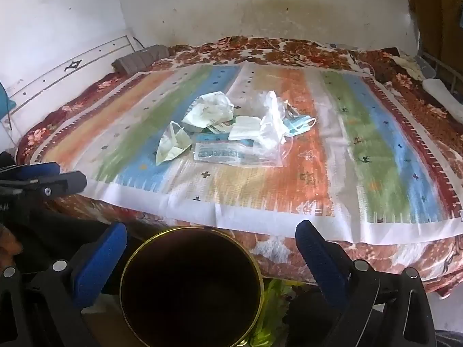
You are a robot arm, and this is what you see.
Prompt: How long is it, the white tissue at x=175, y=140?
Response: 9.2 centimeters

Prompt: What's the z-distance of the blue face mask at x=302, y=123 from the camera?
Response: 46.6 centimeters

